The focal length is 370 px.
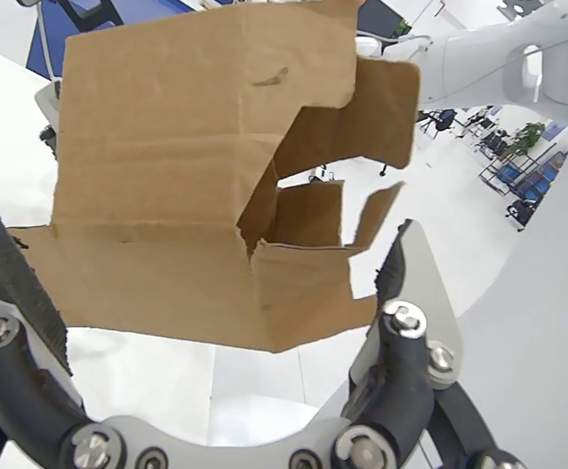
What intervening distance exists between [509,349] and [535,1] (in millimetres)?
7555

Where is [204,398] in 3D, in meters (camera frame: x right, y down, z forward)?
(-0.087, 0.179, 0.396)

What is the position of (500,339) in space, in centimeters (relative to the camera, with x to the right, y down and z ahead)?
(16.9, 8.2, 31.1)

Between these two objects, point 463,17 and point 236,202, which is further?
point 463,17

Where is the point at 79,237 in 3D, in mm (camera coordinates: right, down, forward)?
(-74, 2, 122)

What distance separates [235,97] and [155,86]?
0.029 metres

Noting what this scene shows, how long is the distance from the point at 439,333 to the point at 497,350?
0.847 feet

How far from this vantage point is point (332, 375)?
1.662 m

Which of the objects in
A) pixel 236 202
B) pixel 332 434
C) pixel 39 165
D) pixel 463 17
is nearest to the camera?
pixel 332 434

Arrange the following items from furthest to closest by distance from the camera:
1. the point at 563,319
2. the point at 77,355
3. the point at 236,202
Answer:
the point at 77,355 → the point at 563,319 → the point at 236,202

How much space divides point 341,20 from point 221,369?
53.65 inches

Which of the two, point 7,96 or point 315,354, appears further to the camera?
point 315,354

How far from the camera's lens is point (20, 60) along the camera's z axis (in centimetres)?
173.2

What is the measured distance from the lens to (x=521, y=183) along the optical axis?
19.154 ft

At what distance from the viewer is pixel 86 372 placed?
332mm

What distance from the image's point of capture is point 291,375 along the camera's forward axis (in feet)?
4.973

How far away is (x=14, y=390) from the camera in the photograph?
0.195 feet

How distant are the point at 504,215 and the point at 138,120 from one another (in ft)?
21.289

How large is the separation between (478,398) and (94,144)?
1.059 ft

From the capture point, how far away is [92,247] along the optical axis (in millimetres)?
124

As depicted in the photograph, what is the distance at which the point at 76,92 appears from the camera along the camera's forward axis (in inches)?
4.77

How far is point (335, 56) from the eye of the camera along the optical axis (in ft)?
0.389
